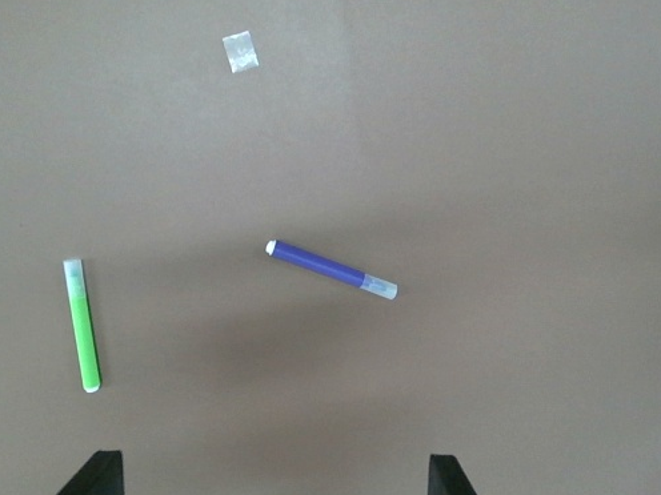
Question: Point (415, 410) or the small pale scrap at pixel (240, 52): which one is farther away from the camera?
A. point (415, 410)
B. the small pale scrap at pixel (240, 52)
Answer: A

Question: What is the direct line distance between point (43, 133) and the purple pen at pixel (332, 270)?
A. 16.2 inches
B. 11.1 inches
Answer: B

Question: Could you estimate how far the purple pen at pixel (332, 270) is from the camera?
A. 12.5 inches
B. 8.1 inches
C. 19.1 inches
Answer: C

